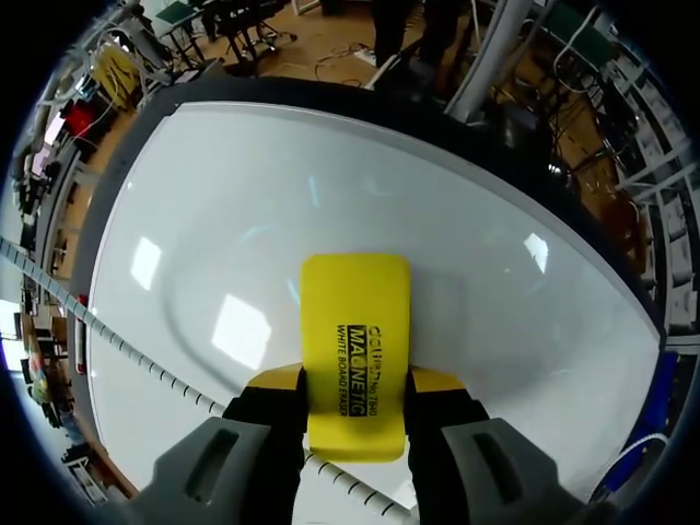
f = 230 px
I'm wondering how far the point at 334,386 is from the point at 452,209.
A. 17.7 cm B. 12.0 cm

B

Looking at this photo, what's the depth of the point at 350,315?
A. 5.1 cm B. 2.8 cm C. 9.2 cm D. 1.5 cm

C

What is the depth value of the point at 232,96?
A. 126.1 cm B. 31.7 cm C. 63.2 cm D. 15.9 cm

D

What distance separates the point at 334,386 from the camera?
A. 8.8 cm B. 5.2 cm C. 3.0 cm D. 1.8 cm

A

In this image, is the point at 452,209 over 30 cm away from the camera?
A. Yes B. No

B

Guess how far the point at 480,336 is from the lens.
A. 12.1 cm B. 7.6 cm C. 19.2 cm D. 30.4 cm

A

